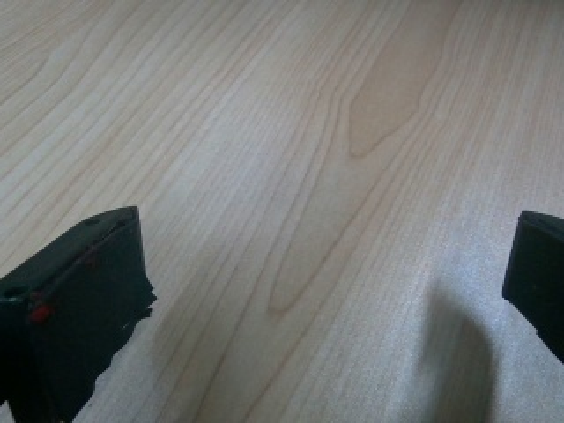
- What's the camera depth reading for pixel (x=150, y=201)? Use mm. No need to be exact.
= 122
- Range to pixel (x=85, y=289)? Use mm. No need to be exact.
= 67
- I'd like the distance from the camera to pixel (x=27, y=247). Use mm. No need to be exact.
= 116
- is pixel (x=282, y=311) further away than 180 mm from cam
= no
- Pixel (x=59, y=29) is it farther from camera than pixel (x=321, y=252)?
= yes
